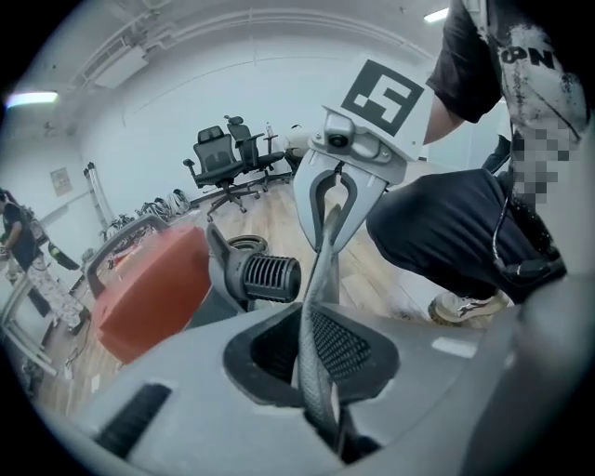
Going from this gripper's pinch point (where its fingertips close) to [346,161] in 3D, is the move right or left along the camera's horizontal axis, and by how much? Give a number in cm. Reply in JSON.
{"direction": "right", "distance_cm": 3.8}

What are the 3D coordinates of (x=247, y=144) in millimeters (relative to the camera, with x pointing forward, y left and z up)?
(1551, 684, 1156)

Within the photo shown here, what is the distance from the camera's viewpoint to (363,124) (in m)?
0.10

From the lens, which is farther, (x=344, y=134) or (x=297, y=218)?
(x=297, y=218)

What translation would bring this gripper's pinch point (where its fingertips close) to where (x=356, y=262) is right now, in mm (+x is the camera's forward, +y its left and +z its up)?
(502, -245, -74)

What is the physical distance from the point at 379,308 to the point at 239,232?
1.00m

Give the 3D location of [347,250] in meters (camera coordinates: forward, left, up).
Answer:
(0.691, -0.233, -0.080)

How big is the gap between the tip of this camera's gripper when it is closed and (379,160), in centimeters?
14.4

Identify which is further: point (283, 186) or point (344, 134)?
point (283, 186)

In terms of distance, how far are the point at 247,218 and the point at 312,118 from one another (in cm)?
222.5

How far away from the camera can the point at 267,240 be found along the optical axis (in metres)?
0.88

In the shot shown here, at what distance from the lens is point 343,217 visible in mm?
145

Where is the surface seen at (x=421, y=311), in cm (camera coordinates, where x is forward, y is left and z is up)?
(36.0, -41.6, -26.7)

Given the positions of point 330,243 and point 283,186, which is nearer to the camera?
point 330,243

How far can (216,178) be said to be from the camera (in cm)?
117.9

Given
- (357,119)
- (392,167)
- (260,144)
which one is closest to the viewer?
(357,119)

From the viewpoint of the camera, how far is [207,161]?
1.46m

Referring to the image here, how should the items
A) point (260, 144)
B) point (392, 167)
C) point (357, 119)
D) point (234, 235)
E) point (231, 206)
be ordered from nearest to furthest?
point (357, 119) → point (392, 167) → point (234, 235) → point (231, 206) → point (260, 144)

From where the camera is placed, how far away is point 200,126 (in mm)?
1668

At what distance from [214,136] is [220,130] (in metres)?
0.12

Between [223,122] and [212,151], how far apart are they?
31.95 inches

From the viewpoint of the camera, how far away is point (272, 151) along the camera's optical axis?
222.2 centimetres

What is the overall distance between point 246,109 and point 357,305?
285.7cm

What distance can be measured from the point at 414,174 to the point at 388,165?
264.9 centimetres

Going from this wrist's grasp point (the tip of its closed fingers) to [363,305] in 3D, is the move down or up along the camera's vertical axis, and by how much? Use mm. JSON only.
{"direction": "down", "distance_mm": 196}

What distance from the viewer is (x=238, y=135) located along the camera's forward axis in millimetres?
1626

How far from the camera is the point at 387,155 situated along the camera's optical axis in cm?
11.4
